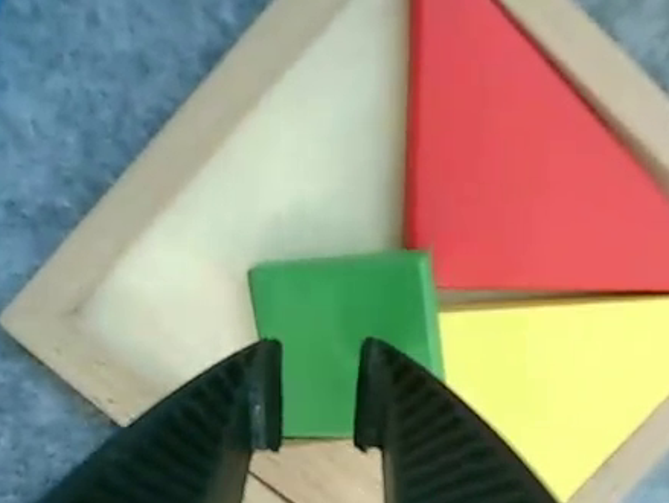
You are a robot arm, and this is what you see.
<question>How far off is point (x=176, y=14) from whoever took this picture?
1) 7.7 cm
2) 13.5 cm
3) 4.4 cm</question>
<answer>2</answer>
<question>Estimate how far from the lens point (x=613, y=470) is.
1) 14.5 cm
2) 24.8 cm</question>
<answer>1</answer>
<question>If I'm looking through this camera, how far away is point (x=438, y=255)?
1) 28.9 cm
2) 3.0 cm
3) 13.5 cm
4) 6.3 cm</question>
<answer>3</answer>
